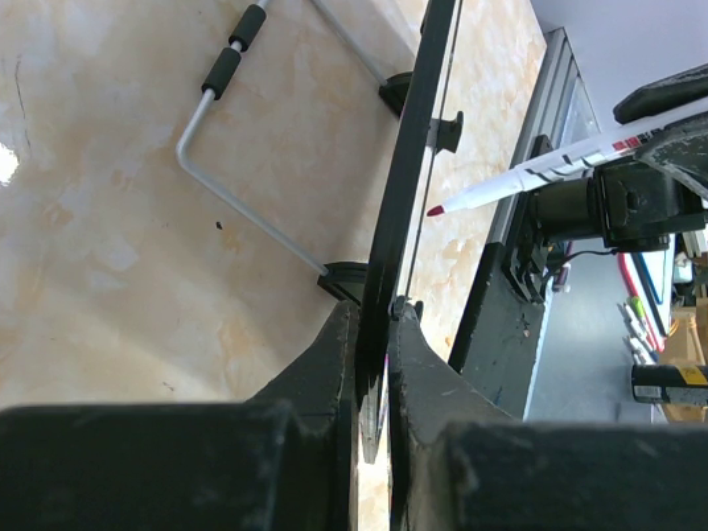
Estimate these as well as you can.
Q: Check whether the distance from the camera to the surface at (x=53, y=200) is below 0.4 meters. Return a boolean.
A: True
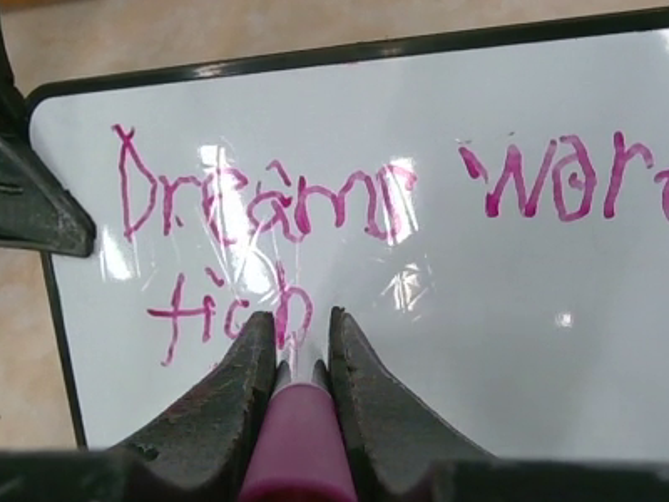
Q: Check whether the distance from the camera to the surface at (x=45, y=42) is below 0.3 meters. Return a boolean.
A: False
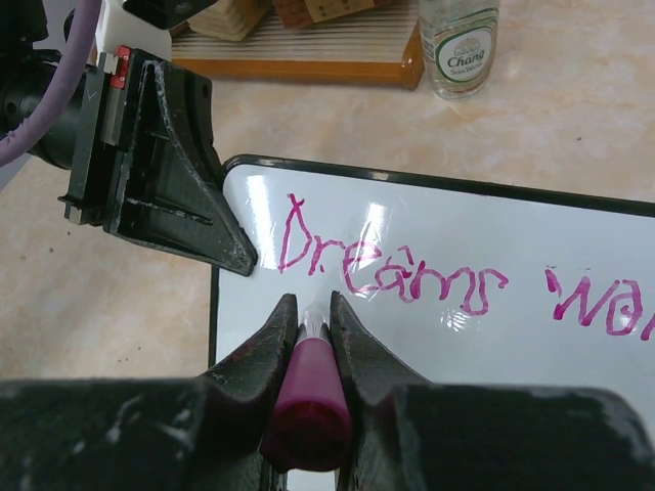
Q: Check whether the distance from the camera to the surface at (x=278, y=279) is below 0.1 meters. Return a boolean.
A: False
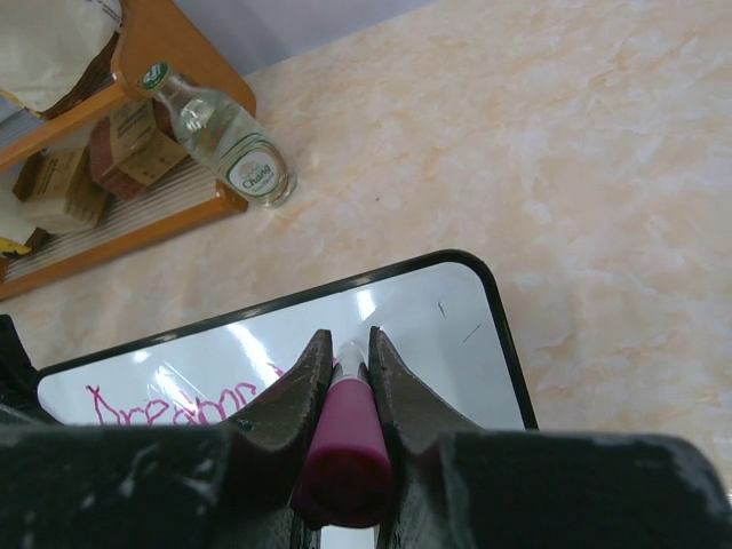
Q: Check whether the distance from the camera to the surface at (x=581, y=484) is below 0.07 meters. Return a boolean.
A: True
